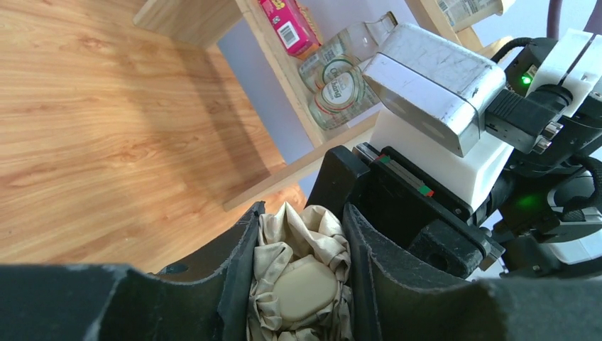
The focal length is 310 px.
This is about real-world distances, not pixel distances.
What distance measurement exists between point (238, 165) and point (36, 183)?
345 millimetres

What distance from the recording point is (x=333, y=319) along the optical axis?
97 mm

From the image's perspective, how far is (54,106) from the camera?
1.224ft

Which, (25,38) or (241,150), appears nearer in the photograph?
(25,38)

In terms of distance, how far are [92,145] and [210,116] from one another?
0.264 meters

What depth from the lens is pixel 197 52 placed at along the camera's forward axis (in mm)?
704

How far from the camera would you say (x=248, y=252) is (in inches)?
3.62

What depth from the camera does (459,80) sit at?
9.0cm

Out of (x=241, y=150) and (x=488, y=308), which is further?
(x=241, y=150)

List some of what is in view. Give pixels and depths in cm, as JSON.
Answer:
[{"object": "umbrella", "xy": [298, 284], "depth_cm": 10.0}]

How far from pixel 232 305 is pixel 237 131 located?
64.2 centimetres

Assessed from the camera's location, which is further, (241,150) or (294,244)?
(241,150)

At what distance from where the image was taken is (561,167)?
17.3 cm

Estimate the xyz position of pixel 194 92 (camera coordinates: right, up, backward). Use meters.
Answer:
(-0.227, 0.164, -0.621)

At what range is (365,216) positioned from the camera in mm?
153

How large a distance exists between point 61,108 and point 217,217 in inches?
10.17

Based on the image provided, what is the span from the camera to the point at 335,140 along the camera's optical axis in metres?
0.436

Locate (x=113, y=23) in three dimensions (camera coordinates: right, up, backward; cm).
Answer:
(-33.2, 25.7, -52.2)
